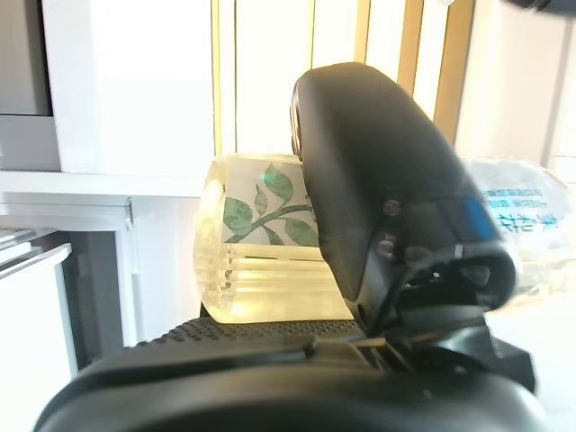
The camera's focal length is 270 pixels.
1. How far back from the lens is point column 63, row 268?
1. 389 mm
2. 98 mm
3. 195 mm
1
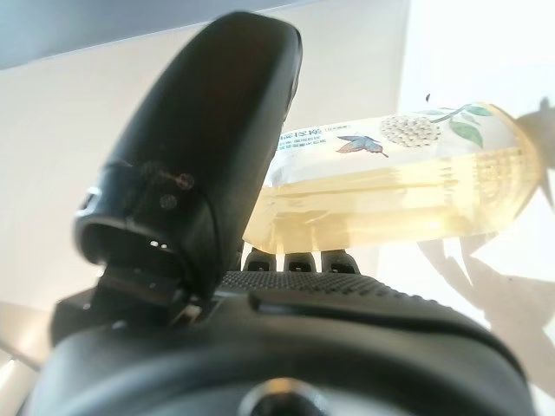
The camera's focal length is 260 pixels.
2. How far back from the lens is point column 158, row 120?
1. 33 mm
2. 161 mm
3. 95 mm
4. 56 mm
4
